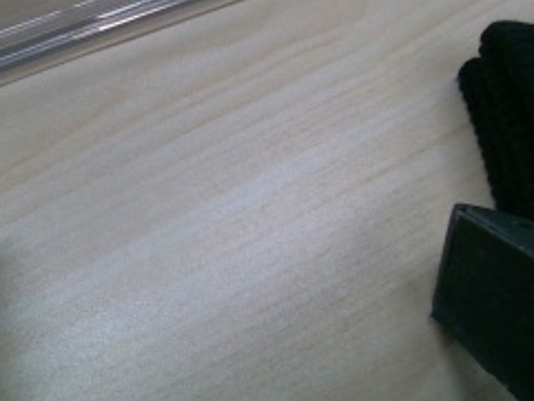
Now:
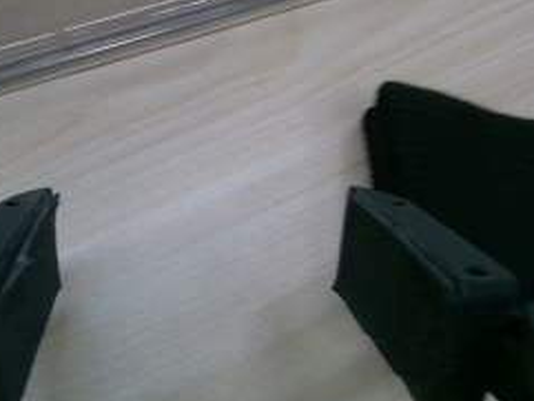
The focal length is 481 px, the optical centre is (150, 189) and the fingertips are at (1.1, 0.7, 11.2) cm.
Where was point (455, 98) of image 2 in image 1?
out of view
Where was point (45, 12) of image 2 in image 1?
out of view
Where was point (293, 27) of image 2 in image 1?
out of view
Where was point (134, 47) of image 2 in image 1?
[170, 15]
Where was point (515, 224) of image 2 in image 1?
out of view
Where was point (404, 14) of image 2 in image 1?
out of view
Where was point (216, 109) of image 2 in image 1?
[279, 76]
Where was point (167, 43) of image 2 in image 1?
[211, 7]
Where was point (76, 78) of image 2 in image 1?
[113, 52]
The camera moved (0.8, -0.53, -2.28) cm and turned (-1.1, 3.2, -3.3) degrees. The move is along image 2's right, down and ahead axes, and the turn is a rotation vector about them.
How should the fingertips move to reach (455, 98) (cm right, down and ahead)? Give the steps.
In image 1: out of view, so can't triangulate
Depth by eye: about 14.9 cm
Right of the camera = (x - centre x) * depth / focal length = (455 - 150) * 14.9 / 481 = 9.4 cm
Down from the camera = (y - centre y) * depth / focal length = (98 - 189) * 14.9 / 481 = -2.8 cm
From the fingertips = (right, down, depth) - fingertips = (9.4, -2.8, 14.9) - (1.1, 0.7, 11.2) = (8.3, -3.5, 3.7) cm
Between the fingers? no
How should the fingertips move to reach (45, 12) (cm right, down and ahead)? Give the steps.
In image 1: out of view, so can't triangulate
Depth by eye: about 16.1 cm
Right of the camera = (x - centre x) * depth / focal length = (45 - 150) * 16.1 / 481 = -3.5 cm
Down from the camera = (y - centre y) * depth / focal length = (12 - 189) * 16.1 / 481 = -5.9 cm
From the fingertips = (right, down, depth) - fingertips = (-3.5, -5.9, 16.1) - (1.1, 0.7, 11.2) = (-4.6, -6.6, 4.9) cm
Between the fingers? no
